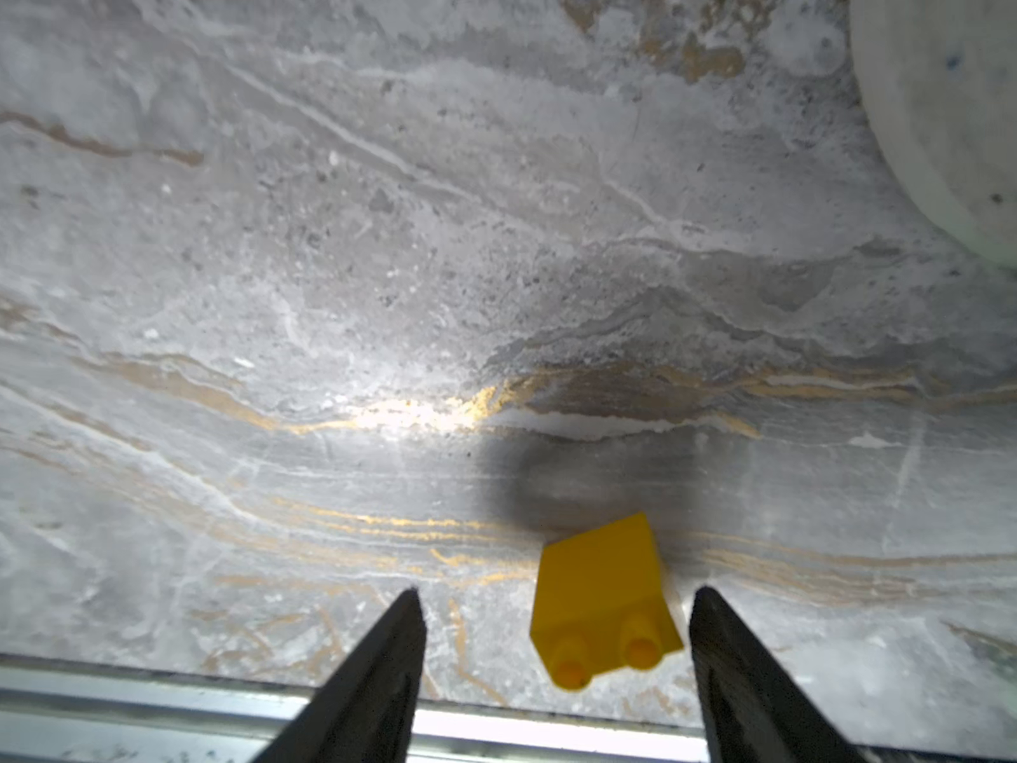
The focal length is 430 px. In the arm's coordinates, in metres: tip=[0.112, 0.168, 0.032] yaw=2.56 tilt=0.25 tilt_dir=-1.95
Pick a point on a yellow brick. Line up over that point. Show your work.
Yellow brick: at (602, 626)
Where the gripper would land: (564, 599)
Gap right in the image ≈ 0.009 m
Gap up in the image ≈ -0.001 m
Image right, in the arm's axes = (cos(yaw), sin(yaw)) = (cos(2.56), sin(2.56)) = (-0.836, 0.549)
Image up, in the arm's axes = (-sin(yaw), cos(yaw)) = (-0.549, -0.836)
Move = gap right × image right + gap up × image up = 0.009 × (-0.836, 0.549) + (-0.001) × (-0.549, -0.836) = (-0.007, 0.006) m
Target = tip + move = (0.112, 0.168) + (-0.007, 0.006) = (0.105, 0.174) m
Length of the move = √((-0.007)² + 0.006²) = 0.009 m
Lined up already (within 0.02 m)? 0.009 < 0.02, so yes
